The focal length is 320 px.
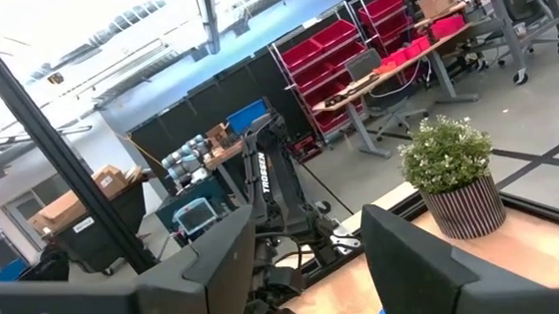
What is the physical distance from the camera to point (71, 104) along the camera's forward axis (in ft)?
14.175

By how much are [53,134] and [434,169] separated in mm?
735

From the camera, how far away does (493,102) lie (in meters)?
3.173

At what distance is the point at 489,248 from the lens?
58.5 cm

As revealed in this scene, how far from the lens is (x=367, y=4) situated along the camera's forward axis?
14.767ft

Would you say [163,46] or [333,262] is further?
[163,46]

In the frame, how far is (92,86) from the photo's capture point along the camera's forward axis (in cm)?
432.7

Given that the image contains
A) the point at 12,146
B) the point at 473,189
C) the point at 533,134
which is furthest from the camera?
the point at 12,146

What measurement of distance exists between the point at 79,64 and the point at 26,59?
65.6 cm

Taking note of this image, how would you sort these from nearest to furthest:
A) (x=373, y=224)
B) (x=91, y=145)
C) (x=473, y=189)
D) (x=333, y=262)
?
(x=373, y=224), (x=473, y=189), (x=333, y=262), (x=91, y=145)

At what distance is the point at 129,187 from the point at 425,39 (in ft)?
13.584

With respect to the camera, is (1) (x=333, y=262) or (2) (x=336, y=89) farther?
(2) (x=336, y=89)

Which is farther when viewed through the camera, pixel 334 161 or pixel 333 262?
pixel 334 161

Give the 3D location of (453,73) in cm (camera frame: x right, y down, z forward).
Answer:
(231.4, -111.3, 429.6)

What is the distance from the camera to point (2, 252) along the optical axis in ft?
10.615

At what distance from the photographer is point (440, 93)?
4158 millimetres

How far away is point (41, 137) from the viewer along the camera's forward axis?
0.614 m

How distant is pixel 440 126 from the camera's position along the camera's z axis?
61.3 centimetres

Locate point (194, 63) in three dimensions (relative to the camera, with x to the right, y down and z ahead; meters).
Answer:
(-1.242, -1.361, 4.676)

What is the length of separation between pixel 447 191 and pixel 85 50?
4.232m

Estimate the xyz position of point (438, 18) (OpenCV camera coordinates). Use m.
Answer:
(1.692, -1.474, 3.439)

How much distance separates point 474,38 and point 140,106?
437.7 centimetres

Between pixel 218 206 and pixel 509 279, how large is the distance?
281.0cm
